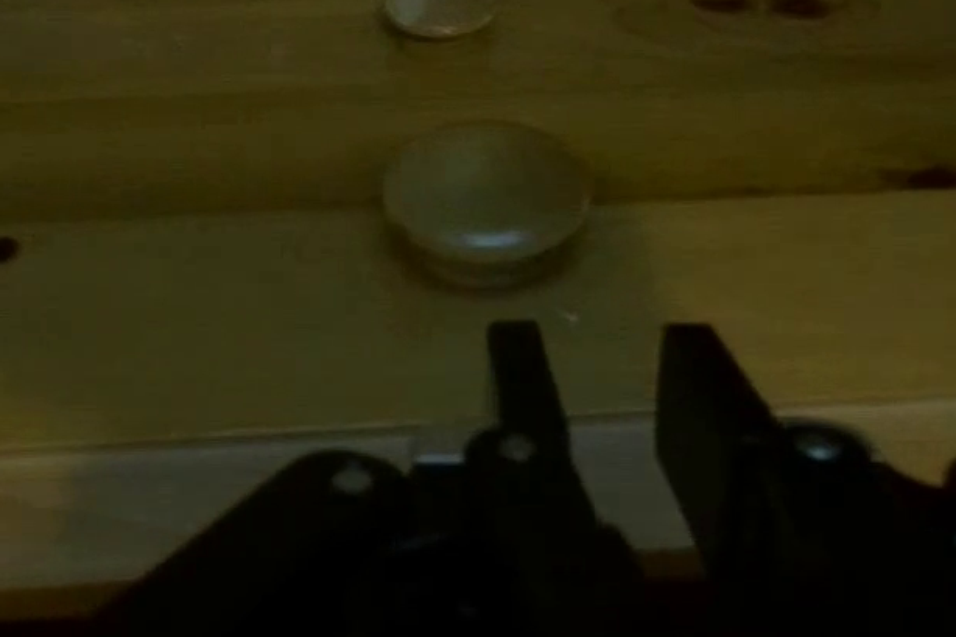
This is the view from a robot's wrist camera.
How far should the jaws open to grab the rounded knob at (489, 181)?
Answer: I'd estimate 43 mm.
